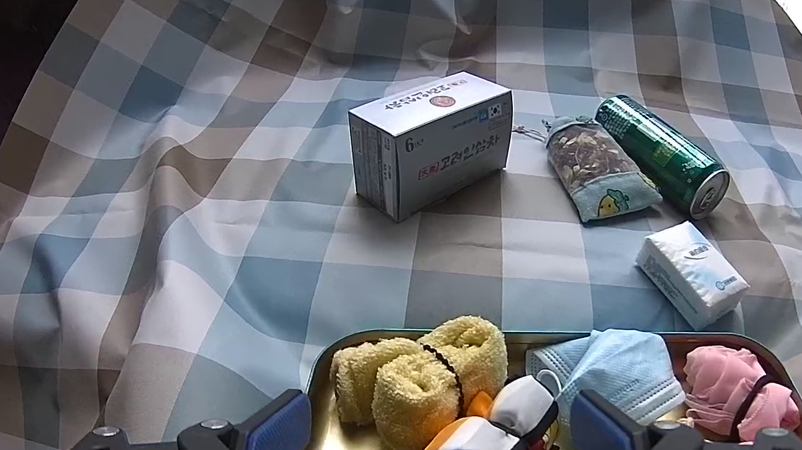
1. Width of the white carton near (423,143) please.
0.089 meters.
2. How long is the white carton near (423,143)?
0.136 meters.
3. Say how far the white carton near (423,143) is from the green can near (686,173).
0.225 meters.
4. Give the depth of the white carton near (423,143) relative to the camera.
0.345 meters.
